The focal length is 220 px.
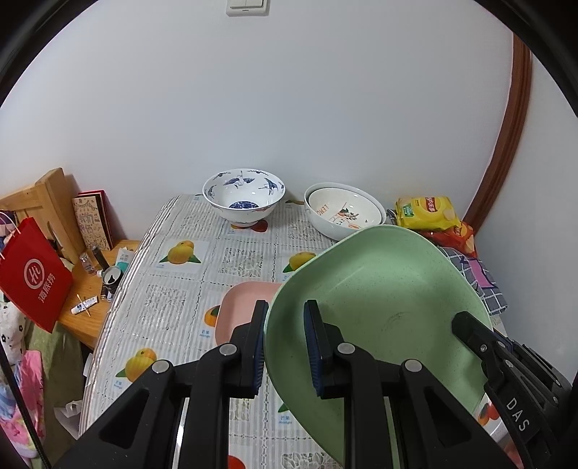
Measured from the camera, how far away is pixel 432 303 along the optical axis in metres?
0.135

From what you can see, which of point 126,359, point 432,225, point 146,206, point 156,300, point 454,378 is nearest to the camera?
point 454,378

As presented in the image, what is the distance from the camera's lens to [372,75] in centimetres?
36.3

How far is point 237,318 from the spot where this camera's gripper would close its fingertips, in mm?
222

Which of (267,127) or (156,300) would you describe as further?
(267,127)

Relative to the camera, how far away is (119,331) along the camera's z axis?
27.6 centimetres

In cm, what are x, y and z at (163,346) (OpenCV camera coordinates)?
(-18.5, 14.5, 27.9)

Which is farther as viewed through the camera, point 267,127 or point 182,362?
point 267,127

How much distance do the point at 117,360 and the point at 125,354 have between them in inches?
0.81

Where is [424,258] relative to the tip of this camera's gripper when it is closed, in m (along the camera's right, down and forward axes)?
(0.102, -0.030, 0.010)

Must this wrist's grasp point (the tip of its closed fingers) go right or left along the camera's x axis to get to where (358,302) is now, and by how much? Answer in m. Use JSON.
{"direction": "right", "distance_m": 0.047}

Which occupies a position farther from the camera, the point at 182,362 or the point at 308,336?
the point at 182,362

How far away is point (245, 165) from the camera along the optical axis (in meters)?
0.527

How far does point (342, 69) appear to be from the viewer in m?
0.360

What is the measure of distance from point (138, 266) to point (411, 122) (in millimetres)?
718

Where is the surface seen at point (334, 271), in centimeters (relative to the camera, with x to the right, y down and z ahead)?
(3.1, 1.3, 13.7)

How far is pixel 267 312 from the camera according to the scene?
4.10 inches

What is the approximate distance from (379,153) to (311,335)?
55.3 cm

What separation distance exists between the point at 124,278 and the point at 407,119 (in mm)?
740

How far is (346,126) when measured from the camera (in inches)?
18.11

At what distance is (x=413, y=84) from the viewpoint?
0.359 meters

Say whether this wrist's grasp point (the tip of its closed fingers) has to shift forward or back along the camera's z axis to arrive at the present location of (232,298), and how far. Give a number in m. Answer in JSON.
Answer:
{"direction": "forward", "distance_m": 0.209}

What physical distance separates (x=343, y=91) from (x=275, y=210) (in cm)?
34.2

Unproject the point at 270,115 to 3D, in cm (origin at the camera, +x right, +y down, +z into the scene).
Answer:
(-3.5, -31.4, 44.5)

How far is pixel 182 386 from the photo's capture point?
0.063 metres

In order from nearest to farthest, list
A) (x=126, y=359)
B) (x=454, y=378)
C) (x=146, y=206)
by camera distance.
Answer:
(x=454, y=378) → (x=126, y=359) → (x=146, y=206)

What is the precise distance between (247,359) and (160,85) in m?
0.598
